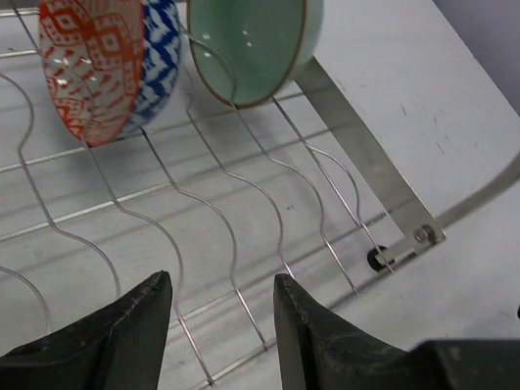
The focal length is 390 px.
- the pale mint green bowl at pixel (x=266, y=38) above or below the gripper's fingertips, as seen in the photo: Above.
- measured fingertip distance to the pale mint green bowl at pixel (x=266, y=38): 206 millimeters.
